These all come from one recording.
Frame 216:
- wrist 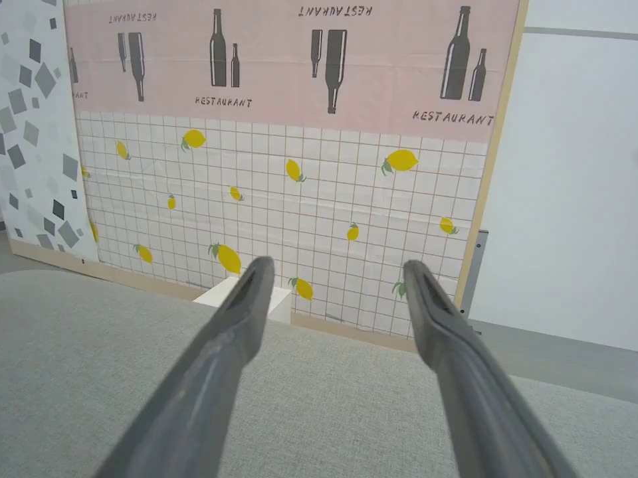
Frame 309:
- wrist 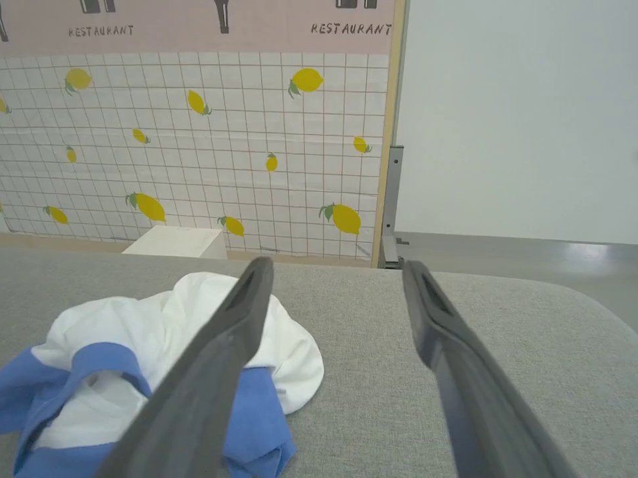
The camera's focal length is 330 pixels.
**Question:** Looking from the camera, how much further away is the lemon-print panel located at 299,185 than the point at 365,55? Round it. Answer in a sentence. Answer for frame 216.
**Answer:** It's 14 cm farther away.

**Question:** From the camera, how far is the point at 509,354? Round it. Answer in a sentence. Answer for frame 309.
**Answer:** Its depth is about 30 cm.

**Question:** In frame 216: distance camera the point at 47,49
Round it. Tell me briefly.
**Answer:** Approximately 99 cm.

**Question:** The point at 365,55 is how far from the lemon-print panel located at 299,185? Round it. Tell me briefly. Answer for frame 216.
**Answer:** Around 34 cm, point to point.

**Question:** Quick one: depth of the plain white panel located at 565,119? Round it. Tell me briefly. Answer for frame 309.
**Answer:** Roughly 86 cm.

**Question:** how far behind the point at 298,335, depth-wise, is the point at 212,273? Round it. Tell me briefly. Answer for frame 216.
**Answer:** Estimated 64 cm.

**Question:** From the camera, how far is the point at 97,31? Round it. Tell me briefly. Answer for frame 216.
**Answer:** 92 cm, roughly.

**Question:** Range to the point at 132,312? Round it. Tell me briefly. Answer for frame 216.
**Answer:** About 44 cm.

